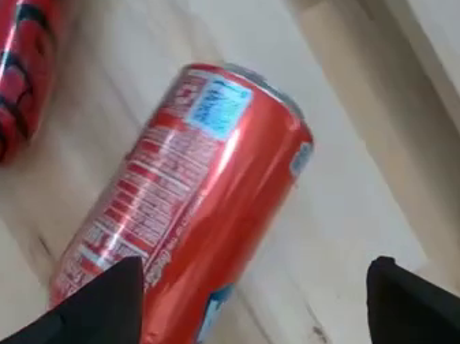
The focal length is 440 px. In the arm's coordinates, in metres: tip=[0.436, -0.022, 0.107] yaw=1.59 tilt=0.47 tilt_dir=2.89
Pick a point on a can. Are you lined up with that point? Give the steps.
Can: pixel (190, 201)
Where the gripper would land: (231, 268)
Gap right in the picture ~ -0.015 m
Gap up in the picture ~ 0.022 m
Picture right, in the arm's axes = (cos(yaw), sin(yaw)) = (cos(1.59), sin(1.59)) = (-0.019, 1.000)
Picture up, in the arm's axes = (-sin(yaw), cos(yaw)) = (-1.000, -0.019)
Move = gap right * picture right + gap up * picture up = -0.015 * (-0.019, 1.000) + 0.022 * (-1.000, -0.019) = (-0.022, -0.015) m
Target = tip + move = (0.436, -0.022) + (-0.022, -0.015) = (0.414, -0.037) m
Length of the move = sqrt((-0.022)**2 + (-0.015)**2) = 0.027 m
Lined up (within 0.02 m)? 0.027 >= 0.02, so no
